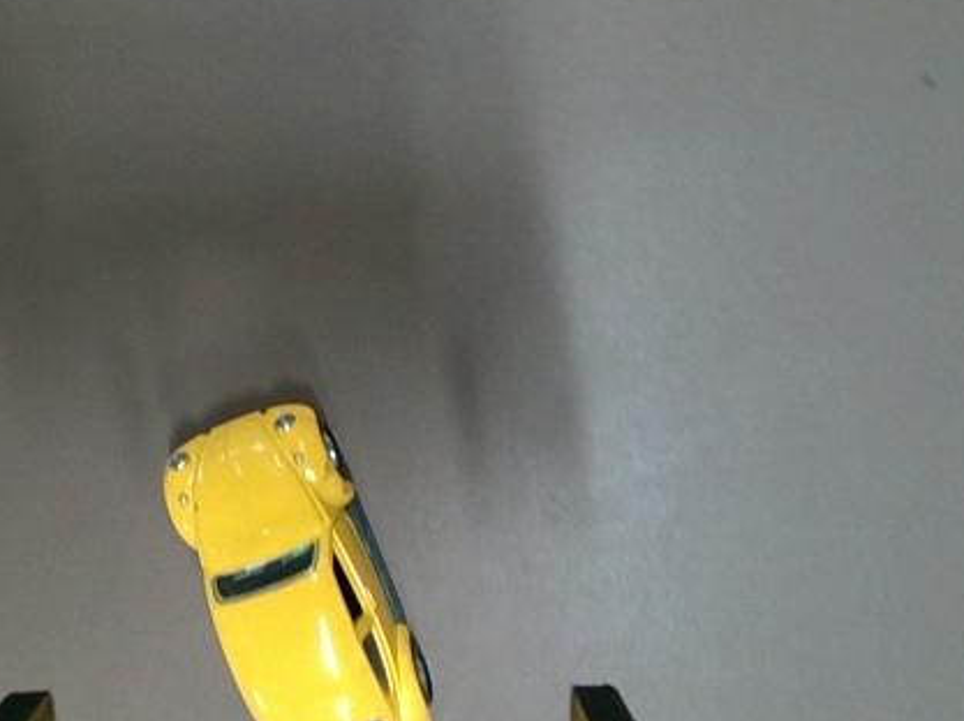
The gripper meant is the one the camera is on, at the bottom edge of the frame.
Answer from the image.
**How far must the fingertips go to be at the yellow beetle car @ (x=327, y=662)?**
5.9 centimetres

